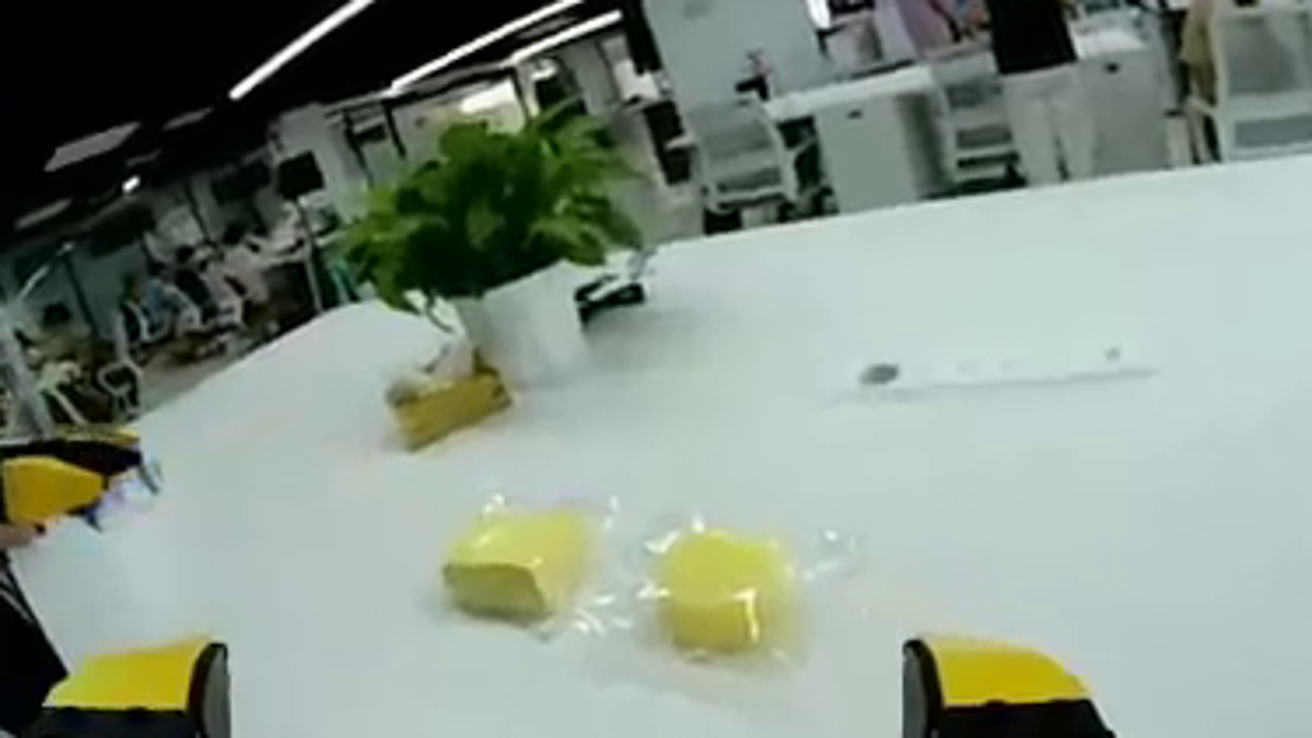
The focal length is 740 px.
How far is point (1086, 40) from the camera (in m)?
2.43
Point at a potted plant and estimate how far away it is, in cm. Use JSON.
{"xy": [477, 225], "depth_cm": 77.9}
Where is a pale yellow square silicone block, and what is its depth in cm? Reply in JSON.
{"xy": [516, 568], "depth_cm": 45.8}
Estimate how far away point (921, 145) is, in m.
2.97
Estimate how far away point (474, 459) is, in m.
0.74
